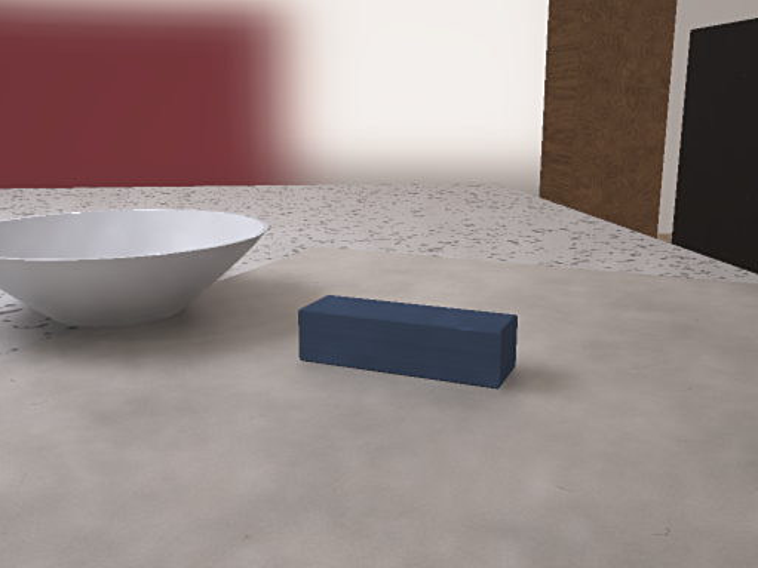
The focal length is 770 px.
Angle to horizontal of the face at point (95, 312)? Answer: Approx. 40°
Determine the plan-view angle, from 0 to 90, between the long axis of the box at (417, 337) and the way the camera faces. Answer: Approx. 67°
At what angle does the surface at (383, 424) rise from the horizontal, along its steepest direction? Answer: Approx. 0°
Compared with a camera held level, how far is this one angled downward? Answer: Approx. 13°
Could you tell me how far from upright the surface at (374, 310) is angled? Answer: Approx. 89°
